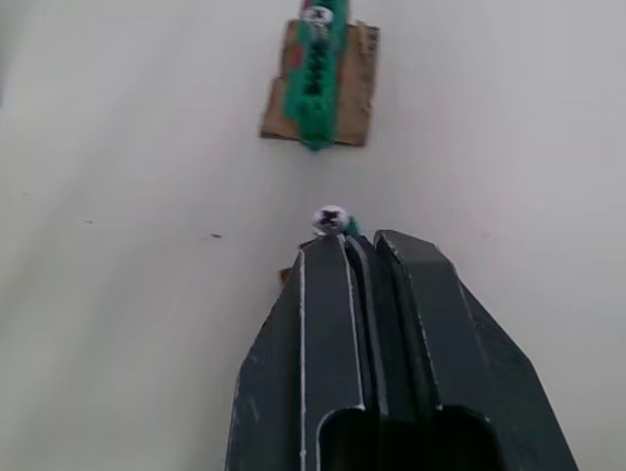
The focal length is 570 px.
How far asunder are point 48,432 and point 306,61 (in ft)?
0.33

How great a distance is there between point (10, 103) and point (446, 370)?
5.91 inches

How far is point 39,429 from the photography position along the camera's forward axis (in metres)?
0.12

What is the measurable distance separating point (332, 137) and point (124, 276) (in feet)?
0.20

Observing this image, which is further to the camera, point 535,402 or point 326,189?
point 326,189

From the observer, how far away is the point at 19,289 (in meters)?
0.13

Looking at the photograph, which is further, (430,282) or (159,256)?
(159,256)

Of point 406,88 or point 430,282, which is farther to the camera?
point 406,88

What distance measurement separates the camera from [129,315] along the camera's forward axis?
0.13 metres

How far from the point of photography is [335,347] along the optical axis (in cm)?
6.6

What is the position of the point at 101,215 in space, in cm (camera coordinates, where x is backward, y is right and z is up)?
(-13.9, -5.2, 0.5)

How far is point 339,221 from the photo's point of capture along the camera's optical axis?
0.346ft

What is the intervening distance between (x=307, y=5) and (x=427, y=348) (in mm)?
117

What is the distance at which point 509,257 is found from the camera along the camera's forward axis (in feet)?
0.41

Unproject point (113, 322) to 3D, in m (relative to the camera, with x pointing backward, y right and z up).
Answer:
(-0.125, -0.045, -0.020)

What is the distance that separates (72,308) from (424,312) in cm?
9.0

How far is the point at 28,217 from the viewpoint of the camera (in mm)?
140

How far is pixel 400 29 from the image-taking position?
16.1 cm

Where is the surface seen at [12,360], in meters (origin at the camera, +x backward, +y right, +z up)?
(-0.123, -0.066, -0.028)

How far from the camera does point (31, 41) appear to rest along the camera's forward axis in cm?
17.0
